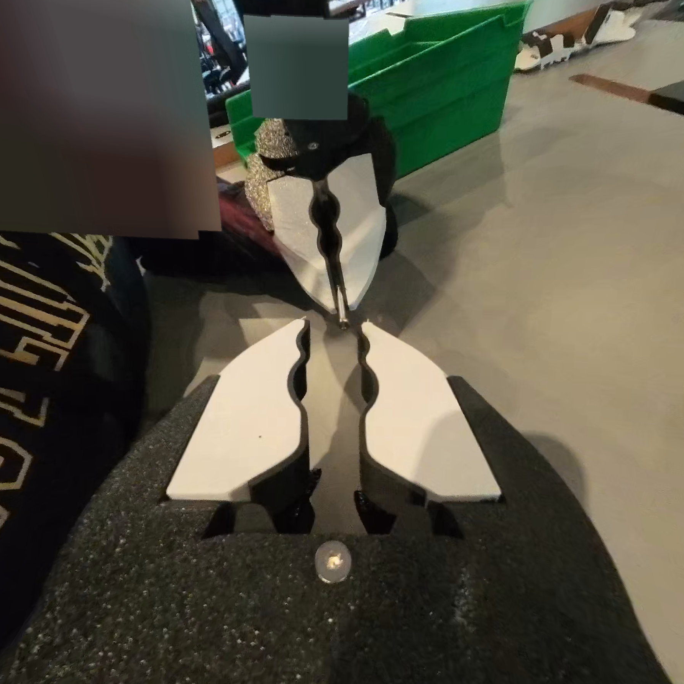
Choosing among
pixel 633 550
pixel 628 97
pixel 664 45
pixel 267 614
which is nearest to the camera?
pixel 267 614

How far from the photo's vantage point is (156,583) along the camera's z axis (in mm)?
44

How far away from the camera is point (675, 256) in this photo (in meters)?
0.20

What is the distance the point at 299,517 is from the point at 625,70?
0.60m

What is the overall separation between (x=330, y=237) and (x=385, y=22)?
4.234ft

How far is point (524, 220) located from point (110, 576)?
314 millimetres

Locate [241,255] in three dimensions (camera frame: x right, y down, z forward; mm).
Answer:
(-95, -82, 291)

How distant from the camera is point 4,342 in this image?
0.497ft

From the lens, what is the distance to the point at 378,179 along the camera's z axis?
16.9 centimetres

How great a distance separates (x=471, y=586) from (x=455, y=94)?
41.4 centimetres

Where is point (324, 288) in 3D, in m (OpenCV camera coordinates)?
(-0.009, -0.026, 0.153)

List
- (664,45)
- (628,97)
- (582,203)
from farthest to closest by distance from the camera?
(664,45), (628,97), (582,203)

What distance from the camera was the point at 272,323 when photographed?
25.8cm

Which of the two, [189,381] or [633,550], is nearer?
[633,550]

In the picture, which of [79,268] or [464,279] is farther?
[464,279]

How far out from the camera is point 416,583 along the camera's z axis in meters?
0.05

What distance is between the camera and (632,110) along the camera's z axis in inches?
12.85

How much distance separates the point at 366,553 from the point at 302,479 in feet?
0.09

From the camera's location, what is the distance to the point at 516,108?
40.4 cm

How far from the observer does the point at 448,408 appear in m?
0.08

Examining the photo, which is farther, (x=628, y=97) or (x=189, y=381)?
(x=628, y=97)

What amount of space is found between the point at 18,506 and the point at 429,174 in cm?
42.1

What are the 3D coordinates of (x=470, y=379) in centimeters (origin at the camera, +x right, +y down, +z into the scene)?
(7.4, 2.2, 18.1)
